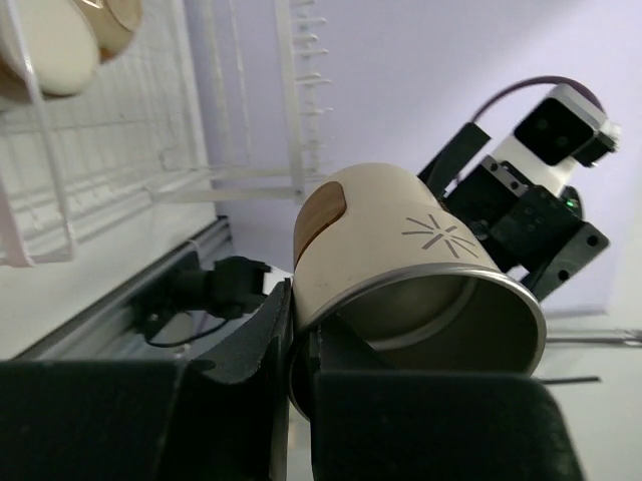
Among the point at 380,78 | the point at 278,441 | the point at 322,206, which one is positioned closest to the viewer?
the point at 278,441

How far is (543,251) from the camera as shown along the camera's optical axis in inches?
10.99

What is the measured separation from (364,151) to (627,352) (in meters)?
0.80

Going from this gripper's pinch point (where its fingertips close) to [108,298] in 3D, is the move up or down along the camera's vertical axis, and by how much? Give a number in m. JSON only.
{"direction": "down", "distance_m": 0.050}

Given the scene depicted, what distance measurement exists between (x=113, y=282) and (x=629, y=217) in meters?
0.96

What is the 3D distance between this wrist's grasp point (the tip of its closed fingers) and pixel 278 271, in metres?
0.45

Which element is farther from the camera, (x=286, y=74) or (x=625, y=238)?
(x=625, y=238)

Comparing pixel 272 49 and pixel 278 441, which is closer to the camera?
pixel 278 441

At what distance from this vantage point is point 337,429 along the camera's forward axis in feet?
0.10

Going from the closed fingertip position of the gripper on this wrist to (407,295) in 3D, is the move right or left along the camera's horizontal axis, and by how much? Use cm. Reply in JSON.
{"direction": "right", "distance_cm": 4.2}

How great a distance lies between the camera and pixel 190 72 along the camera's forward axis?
72.5 centimetres

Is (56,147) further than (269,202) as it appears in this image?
No

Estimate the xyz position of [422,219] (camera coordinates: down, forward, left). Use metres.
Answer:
(-0.007, 0.121, -0.032)

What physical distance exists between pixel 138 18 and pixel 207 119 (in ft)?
1.45

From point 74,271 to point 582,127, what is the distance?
0.48 m

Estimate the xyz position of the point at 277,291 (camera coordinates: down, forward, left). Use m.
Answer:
(0.016, 0.131, 0.014)

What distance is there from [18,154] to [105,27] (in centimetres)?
14.1

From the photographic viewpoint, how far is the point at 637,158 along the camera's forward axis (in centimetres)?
76.5

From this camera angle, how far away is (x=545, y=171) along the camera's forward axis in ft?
0.95

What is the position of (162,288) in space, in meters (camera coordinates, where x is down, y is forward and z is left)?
(0.066, 0.575, 0.231)

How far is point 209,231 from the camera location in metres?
0.78

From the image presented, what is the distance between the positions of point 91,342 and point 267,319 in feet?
1.39

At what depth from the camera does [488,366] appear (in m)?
0.14

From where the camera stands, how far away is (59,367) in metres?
0.03

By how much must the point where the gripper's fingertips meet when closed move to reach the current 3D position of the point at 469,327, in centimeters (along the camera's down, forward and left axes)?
(1.5, 0.3, -6.4)

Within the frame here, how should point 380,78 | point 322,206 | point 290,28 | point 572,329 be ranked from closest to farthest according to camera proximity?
point 322,206, point 290,28, point 380,78, point 572,329

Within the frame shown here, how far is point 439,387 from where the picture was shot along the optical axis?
0.03 meters
